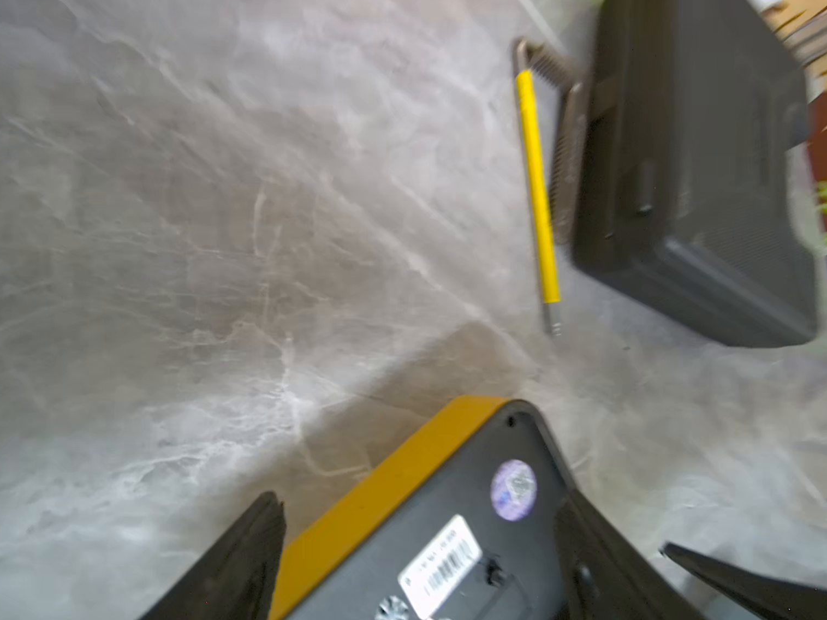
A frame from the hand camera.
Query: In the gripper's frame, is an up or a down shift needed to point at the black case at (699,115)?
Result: The gripper should go up.
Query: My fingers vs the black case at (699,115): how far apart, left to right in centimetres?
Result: 16.7 cm right, more or less.
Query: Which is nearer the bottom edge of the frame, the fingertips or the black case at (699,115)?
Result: The fingertips are closer to the bottom edge than the black case at (699,115).
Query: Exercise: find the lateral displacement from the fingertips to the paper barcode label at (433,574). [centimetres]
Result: About 0.6 cm right, I think.
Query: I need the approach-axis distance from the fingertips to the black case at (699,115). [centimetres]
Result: It's 17.9 cm.
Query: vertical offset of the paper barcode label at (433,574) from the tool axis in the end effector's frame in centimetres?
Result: 6.1 cm down relative to the gripper axis.
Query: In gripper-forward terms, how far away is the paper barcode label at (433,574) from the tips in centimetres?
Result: 2.0 cm more.
